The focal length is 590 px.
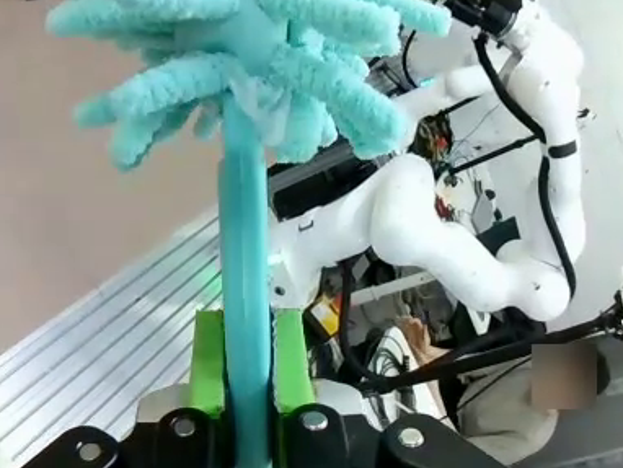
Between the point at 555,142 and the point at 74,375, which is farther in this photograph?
the point at 555,142

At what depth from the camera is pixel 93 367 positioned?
2.674ft

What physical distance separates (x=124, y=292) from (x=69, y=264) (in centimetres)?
25.5

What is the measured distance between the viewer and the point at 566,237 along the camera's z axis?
1.061 meters

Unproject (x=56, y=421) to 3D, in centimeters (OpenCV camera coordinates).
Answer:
(-34.1, 26.1, 72.9)

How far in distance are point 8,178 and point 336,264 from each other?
676mm

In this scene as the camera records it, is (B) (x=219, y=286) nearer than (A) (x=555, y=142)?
No

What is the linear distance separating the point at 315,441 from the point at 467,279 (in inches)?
40.47

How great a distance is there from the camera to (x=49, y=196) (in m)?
0.669

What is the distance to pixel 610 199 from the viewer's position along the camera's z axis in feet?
11.348

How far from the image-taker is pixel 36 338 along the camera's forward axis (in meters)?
0.748

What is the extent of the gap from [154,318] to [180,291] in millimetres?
88

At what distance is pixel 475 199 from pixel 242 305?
2761 mm

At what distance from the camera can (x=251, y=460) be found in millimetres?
126

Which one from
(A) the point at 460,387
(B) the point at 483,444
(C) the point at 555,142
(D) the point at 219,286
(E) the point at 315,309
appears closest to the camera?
(C) the point at 555,142

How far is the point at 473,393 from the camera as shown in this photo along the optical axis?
2.295 metres

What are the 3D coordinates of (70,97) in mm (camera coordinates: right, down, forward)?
(-325, -186, 744)

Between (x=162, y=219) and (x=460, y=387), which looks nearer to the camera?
(x=162, y=219)

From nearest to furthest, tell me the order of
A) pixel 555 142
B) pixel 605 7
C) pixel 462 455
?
pixel 462 455 → pixel 555 142 → pixel 605 7

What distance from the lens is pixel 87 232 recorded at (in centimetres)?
70.3

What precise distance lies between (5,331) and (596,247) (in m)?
3.762

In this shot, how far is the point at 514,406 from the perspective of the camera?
209.6cm

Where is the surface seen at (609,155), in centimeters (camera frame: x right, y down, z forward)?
(186.0, -46.0, 335.5)
